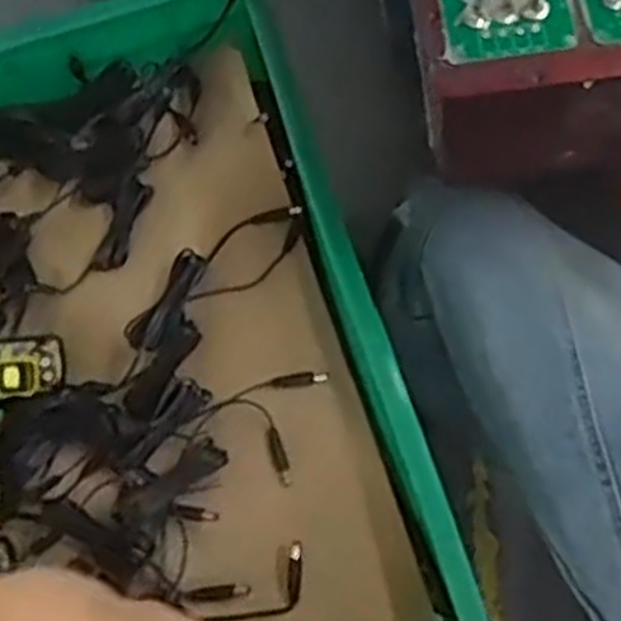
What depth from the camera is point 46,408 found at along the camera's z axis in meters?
0.687

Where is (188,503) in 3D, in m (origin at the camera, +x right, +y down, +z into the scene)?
(-0.076, 0.123, 0.648)

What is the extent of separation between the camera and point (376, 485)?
65.5 centimetres

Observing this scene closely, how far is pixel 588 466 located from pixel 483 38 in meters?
0.278

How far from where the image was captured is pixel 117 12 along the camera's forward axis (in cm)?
72.0

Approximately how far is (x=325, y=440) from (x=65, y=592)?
0.213 metres

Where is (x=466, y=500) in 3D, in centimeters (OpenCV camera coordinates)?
(18.8, 22.0, 111.0)

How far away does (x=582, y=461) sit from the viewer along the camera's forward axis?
57.4cm

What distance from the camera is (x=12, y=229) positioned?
0.752 m

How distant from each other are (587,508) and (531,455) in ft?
0.160

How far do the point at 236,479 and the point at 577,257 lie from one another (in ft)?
0.913

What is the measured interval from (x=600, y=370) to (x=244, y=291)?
0.258 metres

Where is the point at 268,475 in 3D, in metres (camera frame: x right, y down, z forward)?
(-0.024, 0.107, 0.651)

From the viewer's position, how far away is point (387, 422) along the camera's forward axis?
625 mm

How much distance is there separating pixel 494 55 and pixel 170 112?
0.366 m

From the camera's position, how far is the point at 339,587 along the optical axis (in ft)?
2.113

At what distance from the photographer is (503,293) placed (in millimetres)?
629

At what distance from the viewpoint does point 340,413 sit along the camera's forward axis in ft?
2.168
